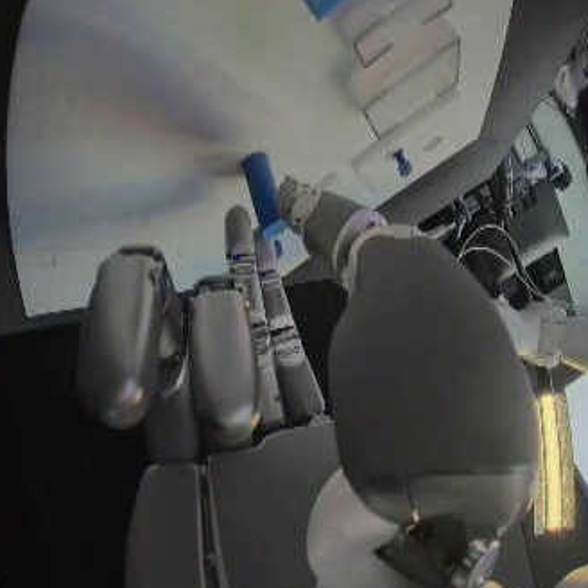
Checking: how far is the spot at pixel (x=427, y=54) from my camera right now? No need to be exact.

roughly 9cm

What's the z-distance of the spot at pixel (x=413, y=117) from the camera? No need to be exact.

roughly 16cm

Depth to the spot at pixel (x=483, y=86), please. No need to be exact.

roughly 15cm

From the spot at pixel (x=345, y=137), how far is the spot at pixel (x=309, y=284)? No need to be exact.

roughly 61cm

Estimate depth: the spot at pixel (x=479, y=95). No need to be exact.

roughly 16cm

Which is the far one, the spot at pixel (x=153, y=135) or the spot at pixel (x=345, y=137)?

the spot at pixel (x=345, y=137)

Find the depth of the spot at pixel (x=309, y=284). No need to be exact.

roughly 77cm

